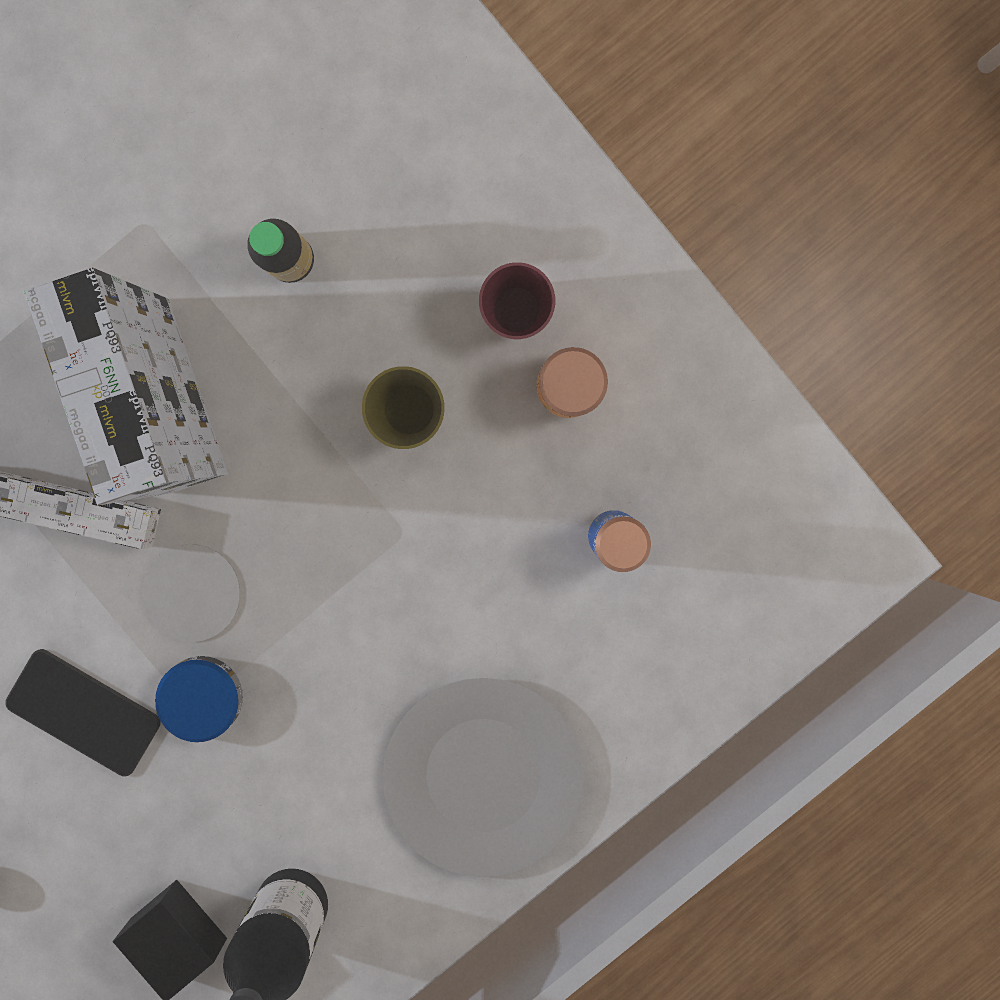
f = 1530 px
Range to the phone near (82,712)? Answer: ~1.58 meters.
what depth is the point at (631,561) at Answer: ~1.45 meters.
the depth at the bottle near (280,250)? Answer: ~1.43 meters.
